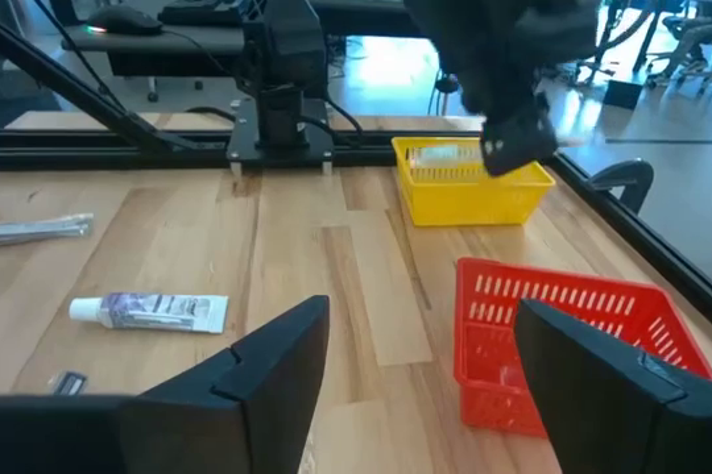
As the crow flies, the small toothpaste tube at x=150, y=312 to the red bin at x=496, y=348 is 25 cm.
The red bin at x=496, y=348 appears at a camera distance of 32 cm.
